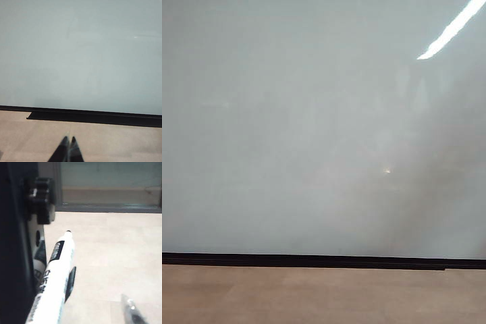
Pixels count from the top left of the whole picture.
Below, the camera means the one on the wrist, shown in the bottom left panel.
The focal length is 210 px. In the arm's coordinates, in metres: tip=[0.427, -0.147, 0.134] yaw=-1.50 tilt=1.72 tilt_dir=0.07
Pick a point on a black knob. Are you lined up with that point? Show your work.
Black knob: at (40, 199)
Where the gripper would land if lowered straight down: (52, 316)
Gap right in the picture ≈ -0.005 m
Gap up in the picture ≈ 0.020 m
Picture right, in the arm's axes = (cos(yaw), sin(yaw)) = (cos(-1.50), sin(-1.50)) = (0.071, -0.997)
Picture up, in the arm's axes = (-sin(yaw), cos(yaw)) = (0.997, 0.071)
Move = gap right * picture right + gap up * picture up = -0.005 * (0.071, -0.997) + 0.020 * (0.997, 0.071) = (0.020, 0.006) m
Goal = tip + move = (0.427, -0.147) + (0.020, 0.006) = (0.447, -0.141) m
Distance to move = sqrt(0.020^2 + 0.006^2) = 0.021 m
Lined up (within 0.02 m)? 0.021 >= 0.02, so no
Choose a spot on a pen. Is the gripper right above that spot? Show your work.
Pen: at (53, 291)
Where the gripper would land if lowered straight down: (52, 316)
Gap right in the picture ≈ -0.001 m
Gap up in the picture ≈ 0.016 m
Picture right, in the arm's axes = (cos(yaw), sin(yaw)) = (cos(-1.50), sin(-1.50)) = (0.071, -0.997)
Picture up, in the arm's axes = (-sin(yaw), cos(yaw)) = (0.997, 0.071)
Move = gap right * picture right + gap up * picture up = -0.001 * (0.071, -0.997) + 0.016 * (0.997, 0.071) = (0.016, 0.002) m
Goal = tip + move = (0.427, -0.147) + (0.016, 0.002) = (0.443, -0.145) m
Distance to move = sqrt(0.016^2 + 0.002^2) = 0.016 m
Lined up (within 0.02 m)? 0.016 < 0.02, so yes
